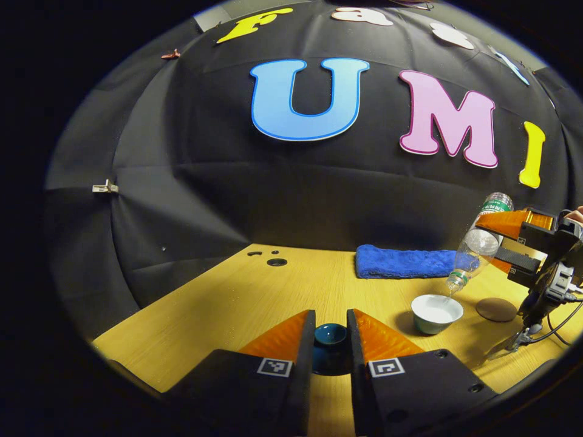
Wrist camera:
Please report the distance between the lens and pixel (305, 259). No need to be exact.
Depth: 53 cm.
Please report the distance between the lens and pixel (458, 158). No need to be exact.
Depth: 34 cm.
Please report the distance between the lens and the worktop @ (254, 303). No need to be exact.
Depth: 30 cm.
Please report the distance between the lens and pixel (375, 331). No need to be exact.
Depth: 9 cm.
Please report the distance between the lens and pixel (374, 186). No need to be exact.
Depth: 45 cm.
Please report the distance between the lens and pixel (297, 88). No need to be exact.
Depth: 39 cm.
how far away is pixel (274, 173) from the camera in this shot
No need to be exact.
Depth: 50 cm.
